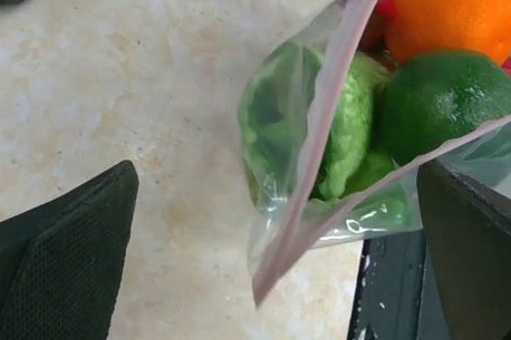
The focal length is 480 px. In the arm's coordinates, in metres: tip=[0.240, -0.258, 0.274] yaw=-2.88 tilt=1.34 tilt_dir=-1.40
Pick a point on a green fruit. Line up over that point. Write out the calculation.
Green fruit: pixel (451, 90)
Spot straight below the gripper: (151, 272)
Error right in the picture ≈ 0.079 m
Error up in the picture ≈ 0.046 m
Picture right, in the arm's axes = (cos(yaw), sin(yaw)) = (cos(-2.88), sin(-2.88)) = (-0.966, -0.259)
Picture up, in the arm's axes = (-sin(yaw), cos(yaw)) = (0.259, -0.966)
Move = error right × picture right + error up × picture up = 0.079 × (-0.966, -0.259) + 0.046 × (0.259, -0.966) = (-0.064, -0.065) m
Target = tip + move = (0.240, -0.258) + (-0.064, -0.065) = (0.176, -0.323) m
Distance to move = √((-0.064)² + (-0.065)²) = 0.091 m
Already lined up (within 0.02 m)? 0.091 ≥ 0.02, so no
